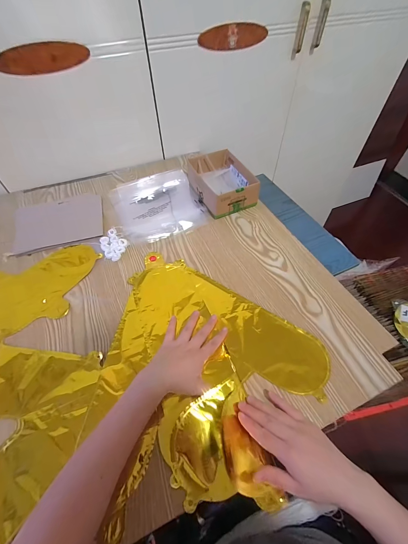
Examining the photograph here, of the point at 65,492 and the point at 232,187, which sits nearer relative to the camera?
the point at 65,492

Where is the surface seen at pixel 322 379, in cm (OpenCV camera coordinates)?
(18.9, 17.0, 38.5)

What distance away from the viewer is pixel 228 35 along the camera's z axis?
24.97 inches

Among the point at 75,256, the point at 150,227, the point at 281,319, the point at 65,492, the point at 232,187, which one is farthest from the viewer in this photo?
the point at 232,187

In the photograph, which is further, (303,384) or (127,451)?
(303,384)

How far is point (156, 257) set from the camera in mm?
541

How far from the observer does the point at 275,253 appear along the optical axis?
0.545 meters

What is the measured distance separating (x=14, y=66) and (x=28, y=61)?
0.104ft

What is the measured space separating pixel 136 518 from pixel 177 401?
0.133 metres

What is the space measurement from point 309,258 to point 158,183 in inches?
18.68

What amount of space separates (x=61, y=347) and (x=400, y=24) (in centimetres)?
148.4

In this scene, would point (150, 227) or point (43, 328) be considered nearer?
point (43, 328)

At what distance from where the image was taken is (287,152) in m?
1.430

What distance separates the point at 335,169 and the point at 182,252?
1210 millimetres

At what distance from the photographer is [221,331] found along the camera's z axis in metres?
0.431

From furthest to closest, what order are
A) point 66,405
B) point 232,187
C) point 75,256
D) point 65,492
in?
point 232,187 → point 75,256 → point 66,405 → point 65,492

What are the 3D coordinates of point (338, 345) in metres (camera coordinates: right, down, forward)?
(0.231, 0.127, 0.416)

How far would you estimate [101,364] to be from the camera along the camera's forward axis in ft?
1.312

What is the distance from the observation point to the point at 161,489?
30.9cm

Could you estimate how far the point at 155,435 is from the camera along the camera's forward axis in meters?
0.344

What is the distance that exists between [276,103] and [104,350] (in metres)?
0.933

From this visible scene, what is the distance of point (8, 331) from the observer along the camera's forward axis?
44.6 centimetres

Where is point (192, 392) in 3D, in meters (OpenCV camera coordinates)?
(-0.018, 0.179, 0.360)
